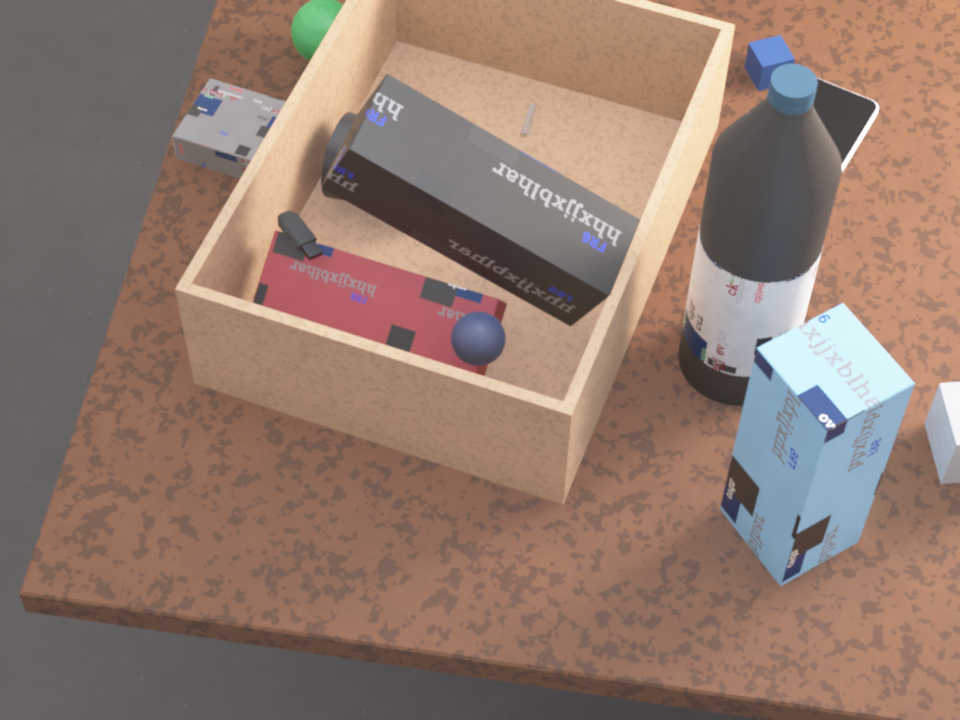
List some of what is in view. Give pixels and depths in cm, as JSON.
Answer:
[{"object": "box", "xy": [225, 127], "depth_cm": 154.2}]

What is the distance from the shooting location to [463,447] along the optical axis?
136.1 cm

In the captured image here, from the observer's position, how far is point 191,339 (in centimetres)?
138.1

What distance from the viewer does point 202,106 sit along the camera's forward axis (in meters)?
1.56

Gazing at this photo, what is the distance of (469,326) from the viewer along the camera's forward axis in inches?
52.77

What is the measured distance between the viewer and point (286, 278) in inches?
55.42

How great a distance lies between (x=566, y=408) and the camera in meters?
1.28

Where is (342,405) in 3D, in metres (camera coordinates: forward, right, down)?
(1.376, -0.101, 0.034)

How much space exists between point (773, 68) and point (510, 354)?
0.36m

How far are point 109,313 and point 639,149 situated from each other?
88.0 centimetres

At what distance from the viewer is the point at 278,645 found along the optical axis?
4.366 feet

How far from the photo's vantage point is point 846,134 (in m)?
1.57

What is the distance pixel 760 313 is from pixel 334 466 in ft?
1.10

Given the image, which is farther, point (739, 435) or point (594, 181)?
point (594, 181)

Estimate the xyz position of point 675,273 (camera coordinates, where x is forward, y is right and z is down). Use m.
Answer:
(1.498, 0.157, -0.069)

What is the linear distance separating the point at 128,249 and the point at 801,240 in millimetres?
1204

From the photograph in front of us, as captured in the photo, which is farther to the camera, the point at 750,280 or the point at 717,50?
the point at 717,50

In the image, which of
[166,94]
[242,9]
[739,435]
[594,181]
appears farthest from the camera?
[166,94]
